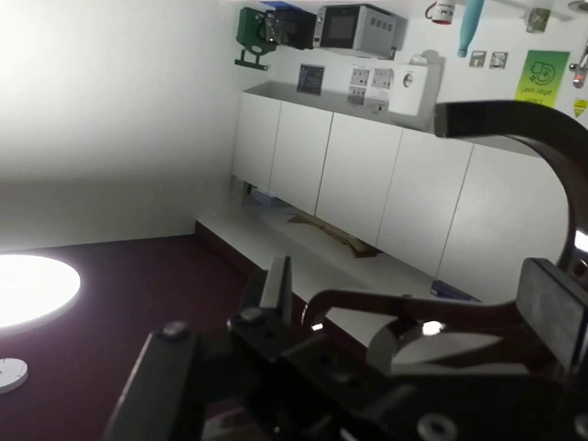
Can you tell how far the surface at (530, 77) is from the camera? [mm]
It's 2034 millimeters away.
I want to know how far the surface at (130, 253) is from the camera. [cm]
325 centimeters.
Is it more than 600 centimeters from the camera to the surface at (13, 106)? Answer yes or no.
no
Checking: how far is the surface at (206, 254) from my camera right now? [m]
Close to 3.38 meters.
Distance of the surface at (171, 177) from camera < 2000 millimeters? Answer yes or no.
no
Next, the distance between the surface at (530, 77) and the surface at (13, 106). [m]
The distance is about 3.07 meters.
